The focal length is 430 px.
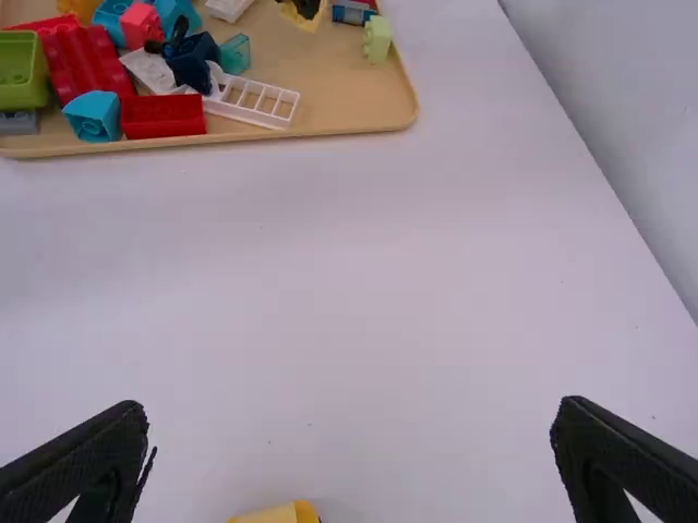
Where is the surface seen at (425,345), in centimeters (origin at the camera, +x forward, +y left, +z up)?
(31.9, -5.6, -5.9)

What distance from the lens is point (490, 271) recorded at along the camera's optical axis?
35.8 centimetres

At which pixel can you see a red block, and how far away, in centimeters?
(165, 117), 34.9 centimeters

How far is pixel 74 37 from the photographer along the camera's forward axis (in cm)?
37.2

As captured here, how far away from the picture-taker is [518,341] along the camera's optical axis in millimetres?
332

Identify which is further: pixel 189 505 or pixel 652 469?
pixel 189 505

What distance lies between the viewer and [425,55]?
0.48 m

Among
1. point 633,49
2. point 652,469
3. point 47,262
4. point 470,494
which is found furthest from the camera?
point 633,49

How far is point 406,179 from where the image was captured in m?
0.39

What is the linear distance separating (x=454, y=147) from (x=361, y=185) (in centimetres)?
11.0

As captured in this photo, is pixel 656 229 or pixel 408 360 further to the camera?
pixel 656 229

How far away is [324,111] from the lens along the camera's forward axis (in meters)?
0.41

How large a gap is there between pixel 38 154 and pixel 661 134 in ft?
1.79

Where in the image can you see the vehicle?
[279,515]

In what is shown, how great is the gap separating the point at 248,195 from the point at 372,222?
10.6cm

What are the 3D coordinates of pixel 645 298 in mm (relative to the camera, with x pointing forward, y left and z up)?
(370, -258, -27)

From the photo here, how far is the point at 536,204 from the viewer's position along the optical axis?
1.315 feet

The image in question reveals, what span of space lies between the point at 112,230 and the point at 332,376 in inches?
7.87

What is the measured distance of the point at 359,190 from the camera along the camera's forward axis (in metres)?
0.38
